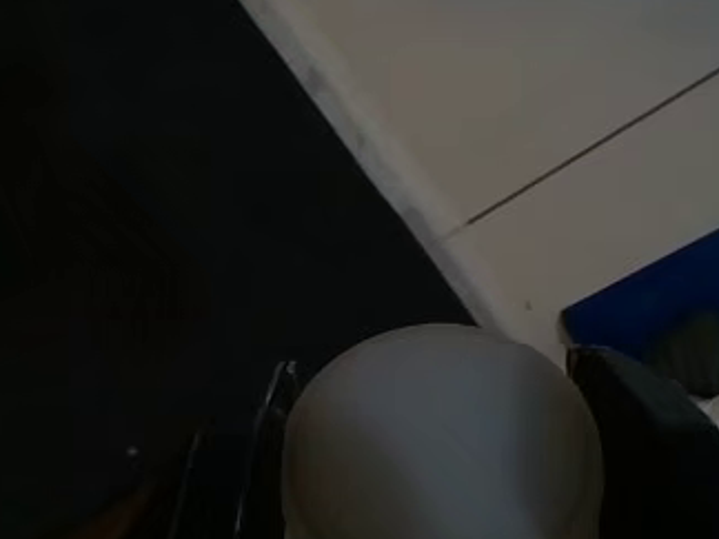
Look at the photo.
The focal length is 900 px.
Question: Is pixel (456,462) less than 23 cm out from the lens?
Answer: yes

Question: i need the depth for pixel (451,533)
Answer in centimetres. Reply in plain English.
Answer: Around 8.9 cm.

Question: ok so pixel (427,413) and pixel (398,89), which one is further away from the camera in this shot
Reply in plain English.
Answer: I think pixel (398,89).

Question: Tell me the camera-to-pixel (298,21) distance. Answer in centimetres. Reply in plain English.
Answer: Approximately 61.4 cm.

